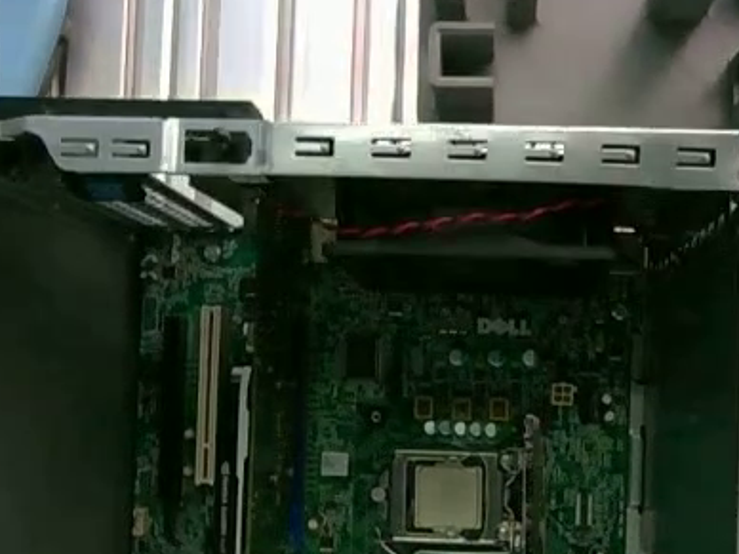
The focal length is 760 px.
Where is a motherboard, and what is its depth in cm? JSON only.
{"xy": [355, 444], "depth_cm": 37.0}
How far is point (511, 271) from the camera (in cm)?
26.5
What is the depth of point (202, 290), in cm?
37.2
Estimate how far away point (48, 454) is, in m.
0.30
